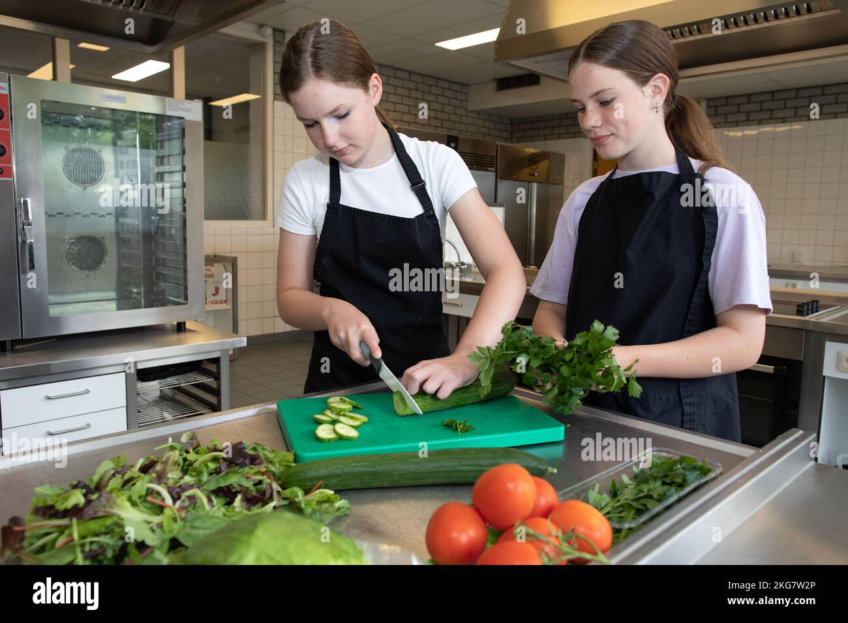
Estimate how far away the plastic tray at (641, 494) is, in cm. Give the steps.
Edges: (561, 494), (721, 469)
Actual size ≈ 31.8 cm
Size in the image = √((721 - 561)² + (494 - 469)²) = 162 px
Focal length ≈ 640 px
Distance = focal length · actual size / size in the image = 640 · 31.8 / 162 = 125.6 cm
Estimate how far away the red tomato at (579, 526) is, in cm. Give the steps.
Edges: (560, 501), (607, 552)
Actual size ≈ 9.3 cm
Size in the image = √((607 - 560)² + (552 - 501)²) = 69 px
Distance = focal length · actual size / size in the image = 640 · 9.3 / 69 = 86.3 cm
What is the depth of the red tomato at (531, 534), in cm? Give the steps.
Edges: (503, 533), (566, 563)
Actual size ≈ 9.2 cm
Size in the image = √((566 - 503)² + (563 - 533)²) = 70 px
Distance = focal length · actual size / size in the image = 640 · 9.2 / 70 = 84.1 cm
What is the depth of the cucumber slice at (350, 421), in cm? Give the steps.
Edges: (339, 415), (363, 424)
Actual size ≈ 6.0 cm
Size in the image = √((363 - 339)² + (424 - 415)²) = 26 px
Distance = focal length · actual size / size in the image = 640 · 6.0 / 26 = 147.7 cm
